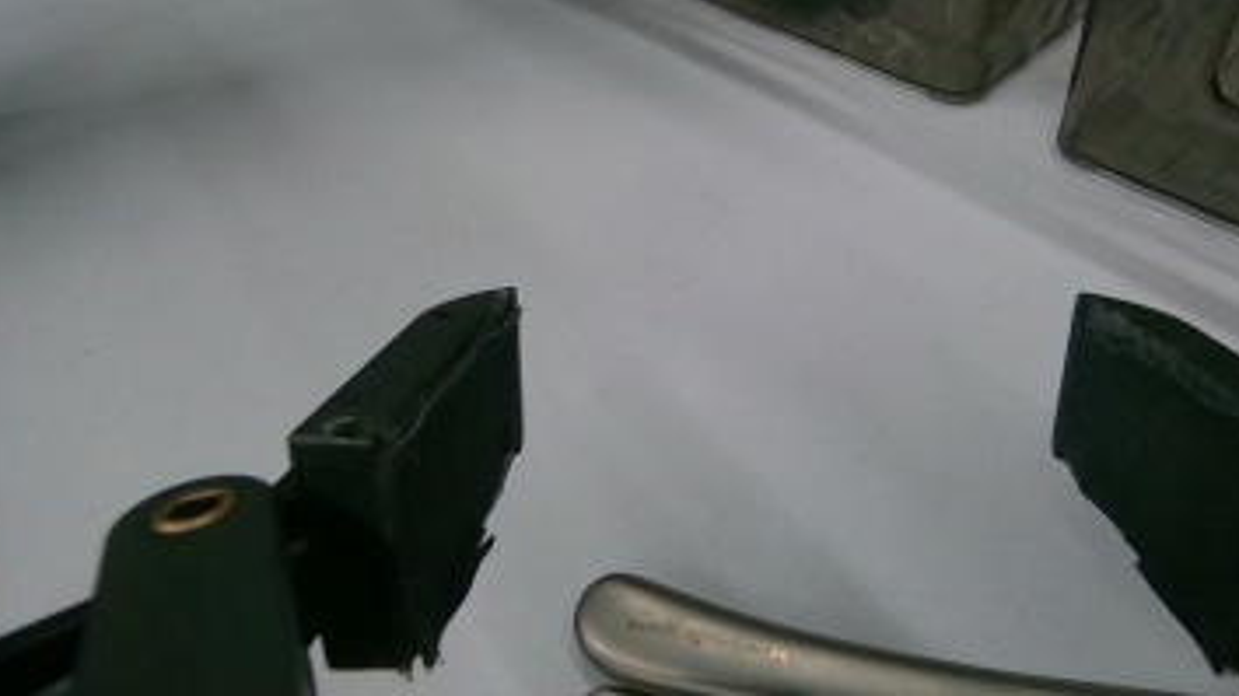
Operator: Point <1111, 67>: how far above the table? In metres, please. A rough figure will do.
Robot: 0.03m.
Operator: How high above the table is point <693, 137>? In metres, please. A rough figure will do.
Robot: 0.00m.
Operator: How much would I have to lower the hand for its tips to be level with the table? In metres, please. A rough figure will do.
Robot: 0.06m.
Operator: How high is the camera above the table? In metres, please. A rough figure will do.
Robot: 0.14m.
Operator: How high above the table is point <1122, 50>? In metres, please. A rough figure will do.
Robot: 0.04m.
